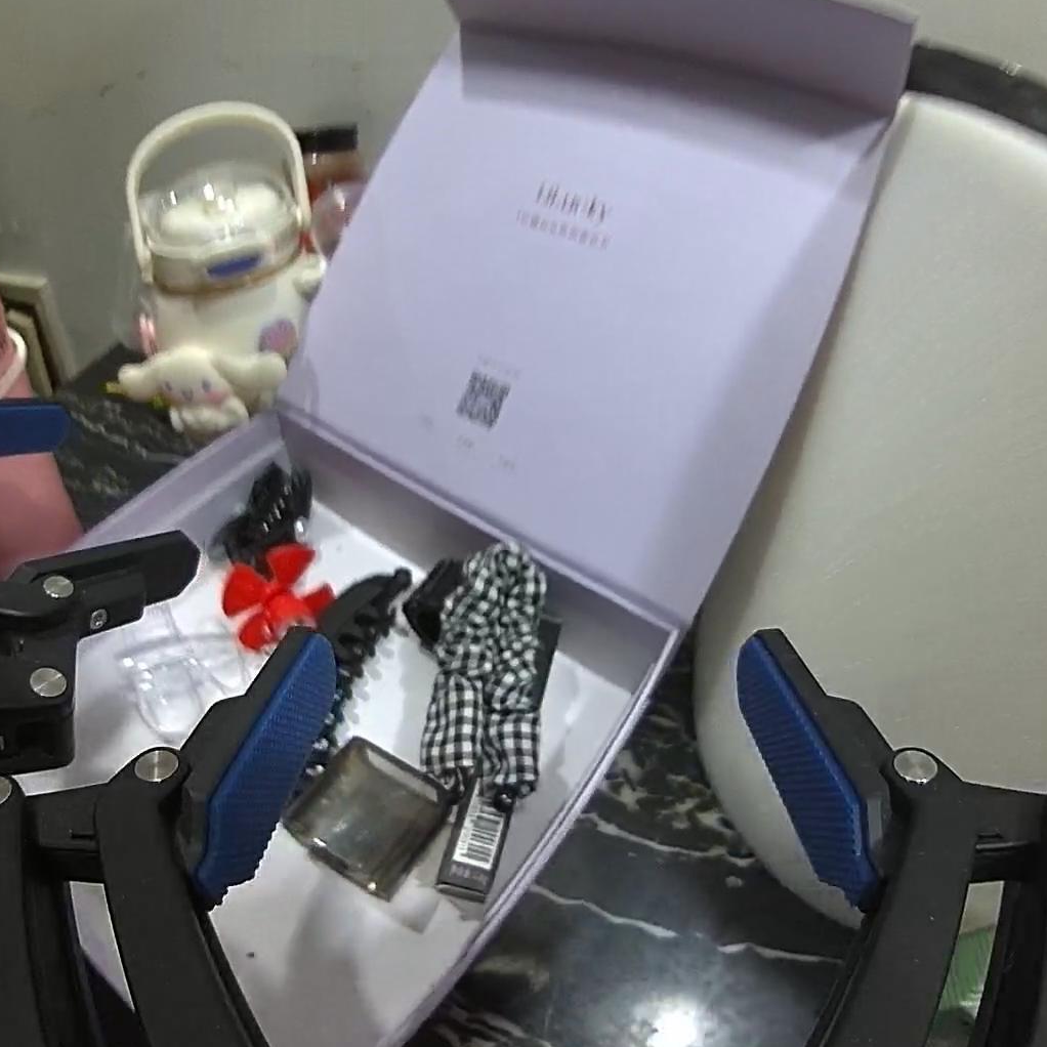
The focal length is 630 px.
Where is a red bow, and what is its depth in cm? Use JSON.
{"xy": [279, 606], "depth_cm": 23.7}
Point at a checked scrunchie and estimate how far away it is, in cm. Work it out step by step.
Pixel: (484, 704)
Opposite edges: (438, 672), (537, 676)
Size in the image = √((537 − 438)² + (676 − 672)²) = 99 px
True size ≈ 3.5 cm
Distance from the camera = focal length × true size ÷ size in the image = 630 × 3.5 ÷ 99 = 22.3 cm
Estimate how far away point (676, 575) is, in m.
0.223
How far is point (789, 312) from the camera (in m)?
0.213
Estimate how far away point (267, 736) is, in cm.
8.3
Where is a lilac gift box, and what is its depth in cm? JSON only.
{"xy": [580, 292], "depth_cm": 24.2}
